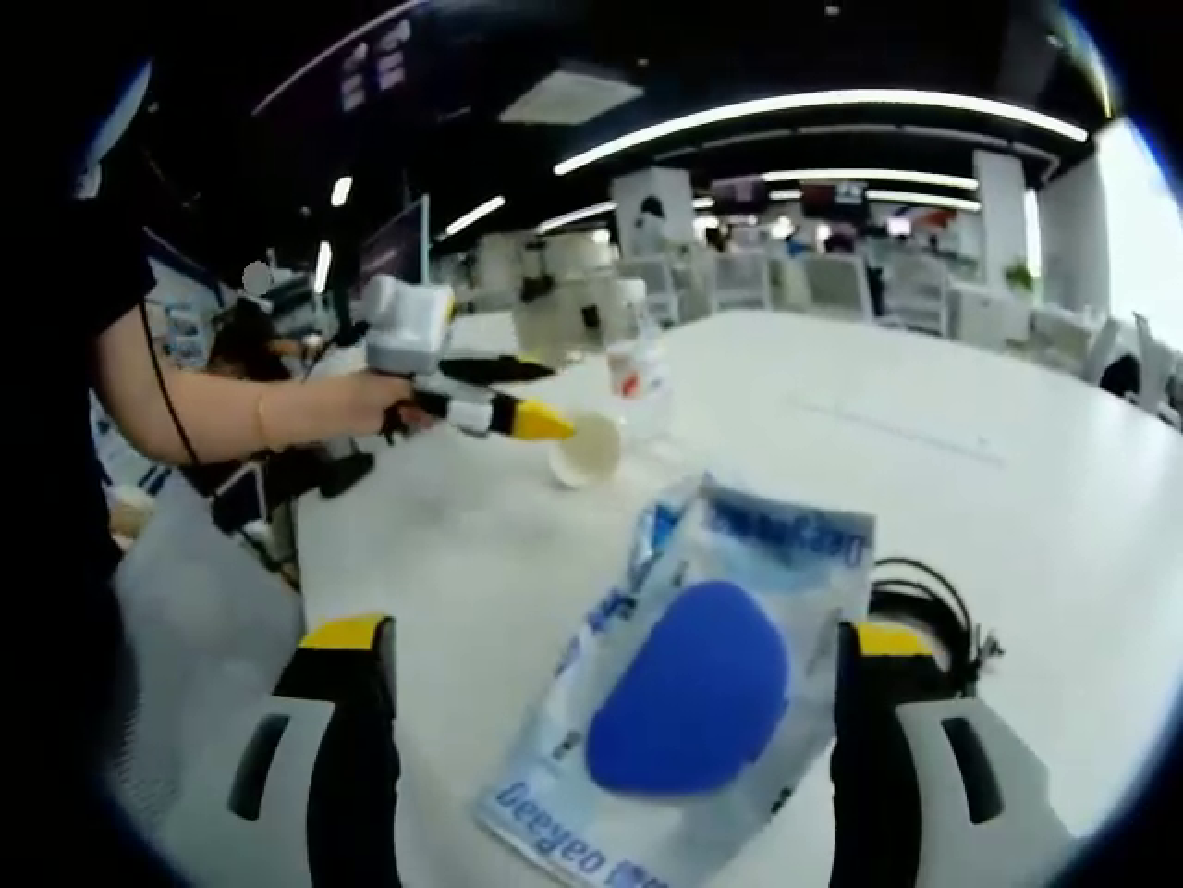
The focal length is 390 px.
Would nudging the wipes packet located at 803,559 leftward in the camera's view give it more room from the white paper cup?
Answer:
no
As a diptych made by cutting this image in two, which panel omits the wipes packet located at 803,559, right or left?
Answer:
left
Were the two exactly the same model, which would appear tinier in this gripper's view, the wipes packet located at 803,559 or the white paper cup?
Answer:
the white paper cup
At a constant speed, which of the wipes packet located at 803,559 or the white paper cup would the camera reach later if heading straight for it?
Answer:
the white paper cup
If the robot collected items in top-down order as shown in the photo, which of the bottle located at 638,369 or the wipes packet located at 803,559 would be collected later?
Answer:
the wipes packet
